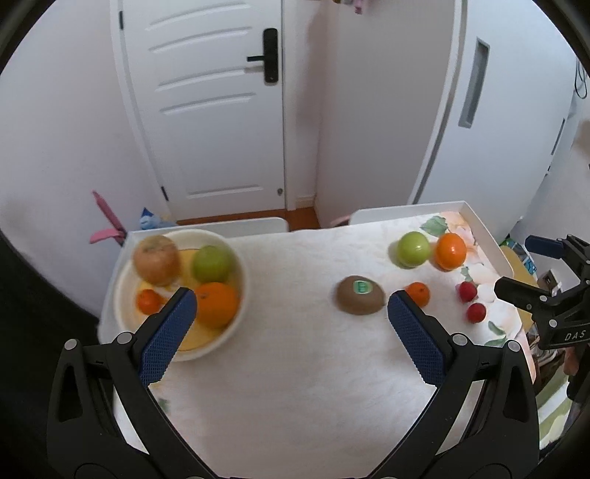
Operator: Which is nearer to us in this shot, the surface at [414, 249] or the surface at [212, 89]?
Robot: The surface at [414, 249]
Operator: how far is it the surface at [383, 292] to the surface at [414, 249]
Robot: Approx. 82 millimetres
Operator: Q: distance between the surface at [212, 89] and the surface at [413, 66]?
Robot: Approx. 880 millimetres
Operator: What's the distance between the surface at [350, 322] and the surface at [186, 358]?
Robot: Approx. 199 millimetres
